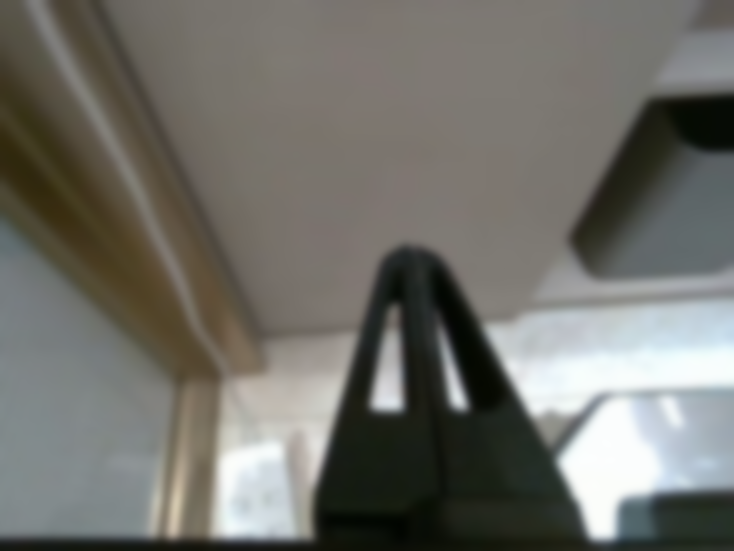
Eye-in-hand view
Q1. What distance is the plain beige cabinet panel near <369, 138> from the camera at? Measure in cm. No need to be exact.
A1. Around 44 cm.

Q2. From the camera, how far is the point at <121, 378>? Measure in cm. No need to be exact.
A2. 53 cm or so.

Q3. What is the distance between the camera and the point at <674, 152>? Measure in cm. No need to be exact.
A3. Around 55 cm.

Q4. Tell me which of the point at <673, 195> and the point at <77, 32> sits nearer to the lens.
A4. Should be the point at <77, 32>.

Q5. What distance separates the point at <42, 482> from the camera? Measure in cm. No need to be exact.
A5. The point at <42, 482> sits about 40 cm away.

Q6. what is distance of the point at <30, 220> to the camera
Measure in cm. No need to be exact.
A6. The camera is 37 cm from the point at <30, 220>.

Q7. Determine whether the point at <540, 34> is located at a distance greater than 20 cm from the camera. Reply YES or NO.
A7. YES

